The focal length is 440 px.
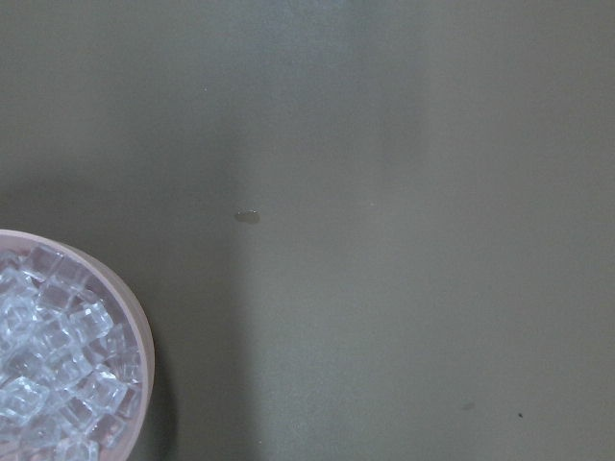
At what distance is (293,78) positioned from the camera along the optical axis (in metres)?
0.386

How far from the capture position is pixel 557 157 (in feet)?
1.282

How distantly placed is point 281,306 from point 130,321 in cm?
13.4

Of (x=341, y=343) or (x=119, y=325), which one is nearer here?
(x=119, y=325)

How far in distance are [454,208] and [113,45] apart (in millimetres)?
327

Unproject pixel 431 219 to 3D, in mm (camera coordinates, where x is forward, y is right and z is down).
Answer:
(390, 108, -8)

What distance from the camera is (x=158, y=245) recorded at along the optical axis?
1.265 feet

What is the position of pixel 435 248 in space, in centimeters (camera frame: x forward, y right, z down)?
(39.0, 11.2, 1.7)

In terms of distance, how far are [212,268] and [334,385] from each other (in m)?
0.148

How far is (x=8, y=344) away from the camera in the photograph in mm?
323

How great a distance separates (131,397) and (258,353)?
0.106 m

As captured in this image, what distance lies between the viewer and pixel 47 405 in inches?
12.76

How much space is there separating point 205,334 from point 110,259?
10.4 centimetres

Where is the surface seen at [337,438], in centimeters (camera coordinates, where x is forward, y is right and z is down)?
(39.1, 2.6, 18.4)

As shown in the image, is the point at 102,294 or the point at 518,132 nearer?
the point at 102,294

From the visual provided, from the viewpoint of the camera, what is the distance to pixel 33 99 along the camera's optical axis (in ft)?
1.252

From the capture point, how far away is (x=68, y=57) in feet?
1.253

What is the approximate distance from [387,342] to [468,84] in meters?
0.237

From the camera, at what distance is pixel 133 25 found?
0.383 meters

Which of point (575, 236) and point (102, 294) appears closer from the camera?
point (102, 294)

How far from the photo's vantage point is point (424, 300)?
1.282 feet
